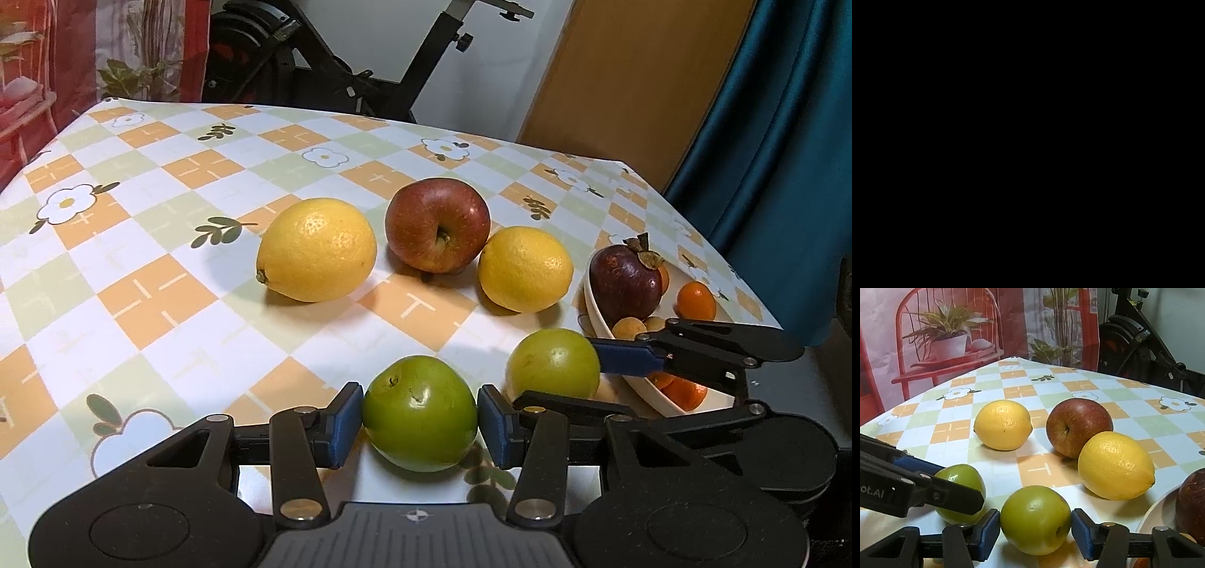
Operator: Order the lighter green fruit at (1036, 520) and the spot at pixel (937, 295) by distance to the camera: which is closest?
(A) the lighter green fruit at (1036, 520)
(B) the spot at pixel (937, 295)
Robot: (A) the lighter green fruit at (1036, 520)
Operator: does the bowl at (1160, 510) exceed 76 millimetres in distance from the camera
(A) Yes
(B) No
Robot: (A) Yes
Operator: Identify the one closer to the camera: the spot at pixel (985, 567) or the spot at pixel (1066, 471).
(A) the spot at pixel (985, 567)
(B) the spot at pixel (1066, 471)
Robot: (A) the spot at pixel (985, 567)
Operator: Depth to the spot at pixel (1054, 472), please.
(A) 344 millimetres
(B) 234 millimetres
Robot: (B) 234 millimetres
